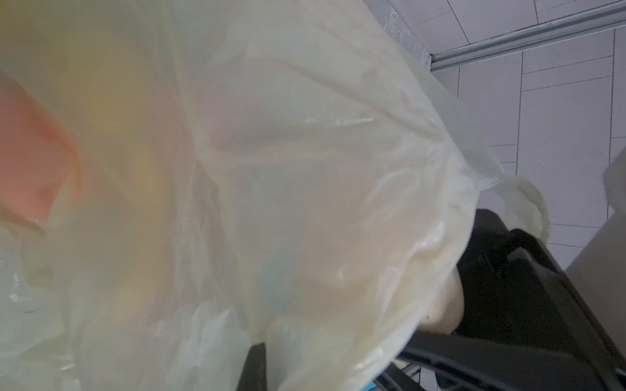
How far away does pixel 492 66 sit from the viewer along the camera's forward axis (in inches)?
32.33

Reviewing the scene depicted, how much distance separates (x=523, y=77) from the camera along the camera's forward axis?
78.3 centimetres

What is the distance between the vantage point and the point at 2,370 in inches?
6.30

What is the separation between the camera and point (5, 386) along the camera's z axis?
0.163m

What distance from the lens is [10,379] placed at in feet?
0.541

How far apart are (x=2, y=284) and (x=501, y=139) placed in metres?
0.924

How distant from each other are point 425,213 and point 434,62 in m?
0.840

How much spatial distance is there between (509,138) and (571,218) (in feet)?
0.660

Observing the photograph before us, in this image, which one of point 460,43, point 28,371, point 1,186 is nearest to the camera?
point 1,186

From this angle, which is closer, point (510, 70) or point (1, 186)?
point (1, 186)

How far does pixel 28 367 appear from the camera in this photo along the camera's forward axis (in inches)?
6.68

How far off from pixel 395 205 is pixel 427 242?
11 mm

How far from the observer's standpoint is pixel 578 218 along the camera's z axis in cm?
69.9

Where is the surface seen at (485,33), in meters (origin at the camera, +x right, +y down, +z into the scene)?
(0.379, -0.343, 0.720)

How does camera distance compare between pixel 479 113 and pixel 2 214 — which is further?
pixel 479 113

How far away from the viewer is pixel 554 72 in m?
0.751

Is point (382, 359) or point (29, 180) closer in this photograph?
point (382, 359)

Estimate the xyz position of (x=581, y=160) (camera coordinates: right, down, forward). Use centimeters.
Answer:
(55.0, -7.0, 70.9)

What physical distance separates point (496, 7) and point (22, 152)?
0.807m

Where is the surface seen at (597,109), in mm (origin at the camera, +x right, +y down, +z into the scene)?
(577, -170, 705)

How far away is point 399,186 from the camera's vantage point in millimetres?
77

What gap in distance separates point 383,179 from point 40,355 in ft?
0.811

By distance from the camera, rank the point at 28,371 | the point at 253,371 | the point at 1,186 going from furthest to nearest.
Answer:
1. the point at 28,371
2. the point at 1,186
3. the point at 253,371
